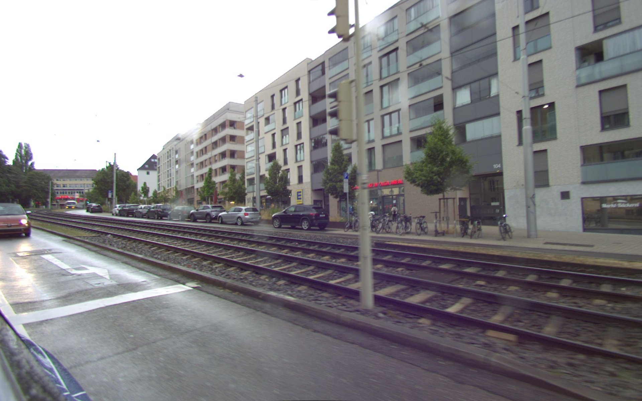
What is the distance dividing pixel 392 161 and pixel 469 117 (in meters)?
7.94

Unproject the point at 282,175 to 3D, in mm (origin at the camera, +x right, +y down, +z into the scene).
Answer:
(-3460, -2379, 34399)

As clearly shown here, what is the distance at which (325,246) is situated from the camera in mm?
10609

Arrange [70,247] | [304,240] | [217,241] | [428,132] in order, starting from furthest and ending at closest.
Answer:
[428,132] → [304,240] → [217,241] → [70,247]

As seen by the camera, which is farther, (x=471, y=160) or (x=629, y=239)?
(x=471, y=160)

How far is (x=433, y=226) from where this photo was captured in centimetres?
1970

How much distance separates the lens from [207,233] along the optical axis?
51.6 feet

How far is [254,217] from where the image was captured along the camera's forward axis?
25.9m

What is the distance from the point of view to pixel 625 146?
19.7m

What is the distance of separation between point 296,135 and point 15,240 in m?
34.4

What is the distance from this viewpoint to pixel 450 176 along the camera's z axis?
18726mm

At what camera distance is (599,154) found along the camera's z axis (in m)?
20.6

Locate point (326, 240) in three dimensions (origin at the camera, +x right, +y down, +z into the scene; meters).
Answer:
(0.41, 1.50, 12.50)

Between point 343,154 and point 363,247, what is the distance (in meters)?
16.4

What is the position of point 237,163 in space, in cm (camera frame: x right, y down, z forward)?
(-1547, -691, 6577)

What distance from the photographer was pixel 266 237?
41.6 feet

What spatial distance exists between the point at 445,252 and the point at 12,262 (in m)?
11.0

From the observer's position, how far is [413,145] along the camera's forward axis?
30135mm

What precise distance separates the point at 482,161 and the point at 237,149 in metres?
50.2

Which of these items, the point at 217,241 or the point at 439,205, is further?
the point at 439,205

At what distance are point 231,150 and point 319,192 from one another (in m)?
33.6

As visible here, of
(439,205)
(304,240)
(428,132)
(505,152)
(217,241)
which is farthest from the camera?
(439,205)

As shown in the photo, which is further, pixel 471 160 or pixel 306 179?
pixel 306 179
